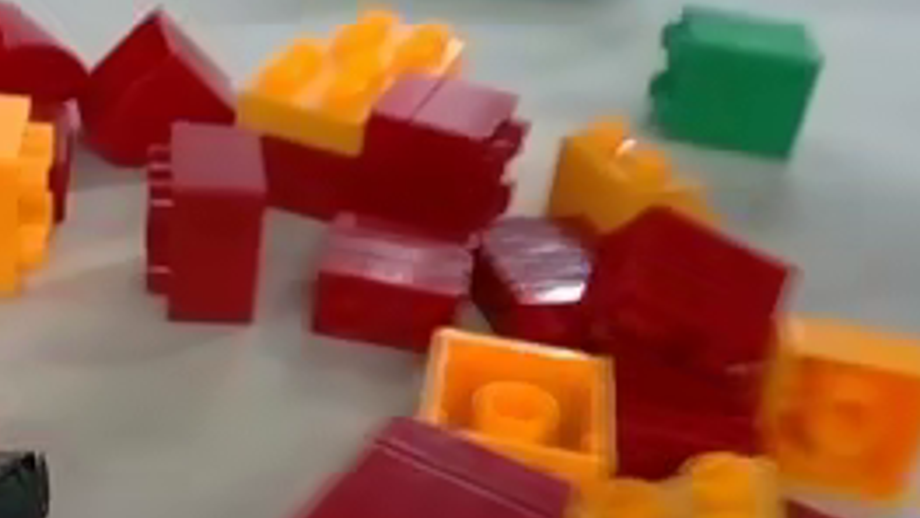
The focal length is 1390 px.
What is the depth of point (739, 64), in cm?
38.8
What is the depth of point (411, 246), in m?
0.290
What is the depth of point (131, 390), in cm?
26.1
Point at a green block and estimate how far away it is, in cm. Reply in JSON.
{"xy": [736, 82], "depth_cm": 39.1}
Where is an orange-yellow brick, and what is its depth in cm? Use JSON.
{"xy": [851, 397], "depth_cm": 25.3}
